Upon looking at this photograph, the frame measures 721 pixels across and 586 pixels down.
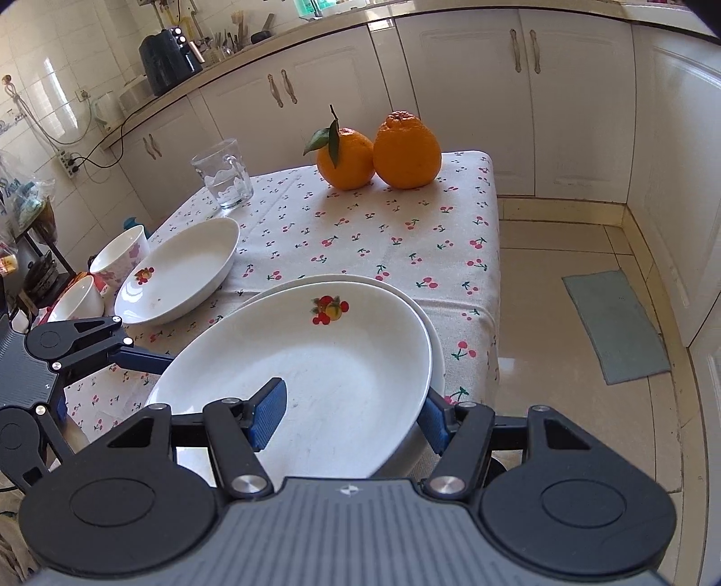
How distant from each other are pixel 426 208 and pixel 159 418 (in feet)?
1.060

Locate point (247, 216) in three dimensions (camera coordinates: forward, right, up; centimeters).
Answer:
(45.1, -14.4, 13.3)

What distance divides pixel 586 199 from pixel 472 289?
1089 millimetres

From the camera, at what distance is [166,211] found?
5.628 ft

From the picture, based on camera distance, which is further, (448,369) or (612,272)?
(612,272)

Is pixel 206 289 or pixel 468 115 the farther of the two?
pixel 468 115

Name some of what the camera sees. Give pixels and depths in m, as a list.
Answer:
- top plate (316, 361): 0.187 m

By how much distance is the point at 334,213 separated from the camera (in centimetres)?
38.2

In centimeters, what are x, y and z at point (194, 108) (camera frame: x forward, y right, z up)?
(114.1, -65.9, 86.0)

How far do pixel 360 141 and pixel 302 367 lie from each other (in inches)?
11.90

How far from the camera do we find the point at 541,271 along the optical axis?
3.023 ft

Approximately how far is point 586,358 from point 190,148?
5.646 ft

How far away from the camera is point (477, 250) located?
0.897 feet

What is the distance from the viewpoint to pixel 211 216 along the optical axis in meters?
0.497

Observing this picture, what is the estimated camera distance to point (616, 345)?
2.211 feet

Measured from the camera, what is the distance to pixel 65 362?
0.165 meters

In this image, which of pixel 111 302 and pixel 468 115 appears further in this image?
pixel 468 115

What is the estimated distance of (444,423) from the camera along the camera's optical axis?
0.311 ft
